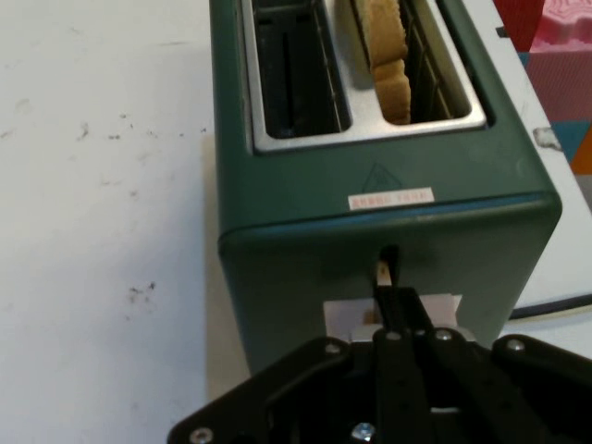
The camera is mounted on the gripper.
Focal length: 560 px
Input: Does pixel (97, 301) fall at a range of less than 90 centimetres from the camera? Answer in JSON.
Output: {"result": true}
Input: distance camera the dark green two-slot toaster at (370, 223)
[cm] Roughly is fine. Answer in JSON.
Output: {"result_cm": 20}
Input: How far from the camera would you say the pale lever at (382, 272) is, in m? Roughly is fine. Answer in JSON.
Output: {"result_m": 0.21}
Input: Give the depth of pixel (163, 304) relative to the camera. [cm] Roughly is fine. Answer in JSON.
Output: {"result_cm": 36}
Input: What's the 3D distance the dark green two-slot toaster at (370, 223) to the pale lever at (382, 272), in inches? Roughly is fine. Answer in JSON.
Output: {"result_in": 1}
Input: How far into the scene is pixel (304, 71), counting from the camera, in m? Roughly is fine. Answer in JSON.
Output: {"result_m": 0.35}
